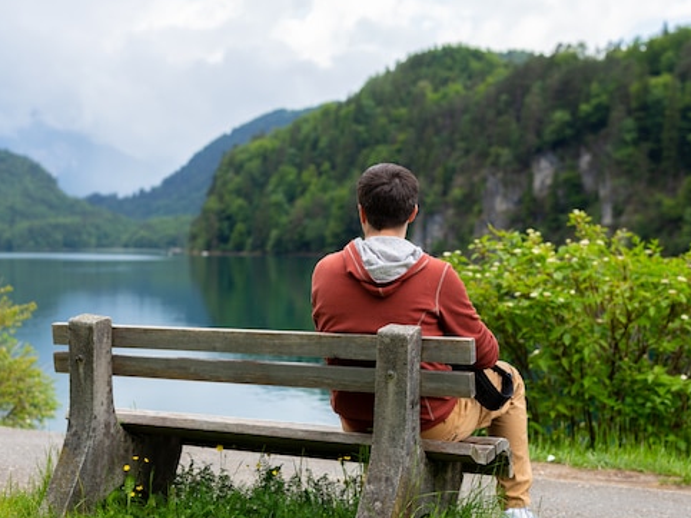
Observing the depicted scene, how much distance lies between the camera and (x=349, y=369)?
169 inches

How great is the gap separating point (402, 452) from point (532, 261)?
552 centimetres

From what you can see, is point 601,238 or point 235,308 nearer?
point 601,238

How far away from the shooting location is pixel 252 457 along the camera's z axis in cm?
830

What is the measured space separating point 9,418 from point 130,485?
843 cm

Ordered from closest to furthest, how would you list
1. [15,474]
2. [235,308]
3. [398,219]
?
[398,219]
[15,474]
[235,308]

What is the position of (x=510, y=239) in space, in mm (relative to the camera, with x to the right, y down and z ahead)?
(1640, -193, 9781)

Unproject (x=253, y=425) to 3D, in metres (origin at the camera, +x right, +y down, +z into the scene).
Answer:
(-0.45, 0.81, 4.72)

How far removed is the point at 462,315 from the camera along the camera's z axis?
4.43m

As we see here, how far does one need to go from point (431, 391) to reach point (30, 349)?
38.0 ft

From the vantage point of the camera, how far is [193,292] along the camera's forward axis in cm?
6457

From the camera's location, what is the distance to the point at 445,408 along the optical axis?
176 inches

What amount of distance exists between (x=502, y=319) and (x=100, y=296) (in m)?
53.9

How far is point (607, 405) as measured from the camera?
9.10m

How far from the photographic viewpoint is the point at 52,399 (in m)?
13.7

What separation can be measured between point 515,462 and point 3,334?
10.1 metres

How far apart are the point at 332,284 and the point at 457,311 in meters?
0.58

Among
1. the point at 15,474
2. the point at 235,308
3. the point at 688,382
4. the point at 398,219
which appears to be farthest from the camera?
the point at 235,308

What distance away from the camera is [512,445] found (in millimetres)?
4906

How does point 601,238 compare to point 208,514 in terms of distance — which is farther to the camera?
point 601,238

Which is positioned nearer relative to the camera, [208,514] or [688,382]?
[208,514]

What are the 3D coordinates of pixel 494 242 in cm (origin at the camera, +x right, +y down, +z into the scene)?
(149, -17, 984)

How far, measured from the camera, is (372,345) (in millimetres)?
4231
